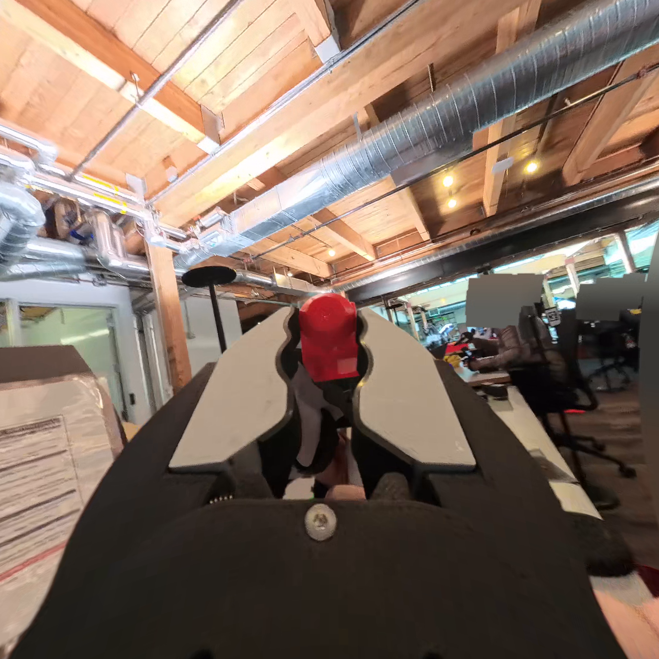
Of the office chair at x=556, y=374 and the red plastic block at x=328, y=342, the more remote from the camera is the office chair.
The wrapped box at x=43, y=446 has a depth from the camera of 0.38 m.
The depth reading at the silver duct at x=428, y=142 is 2.23 m.
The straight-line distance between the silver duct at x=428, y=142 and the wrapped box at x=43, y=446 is 2.76 m.
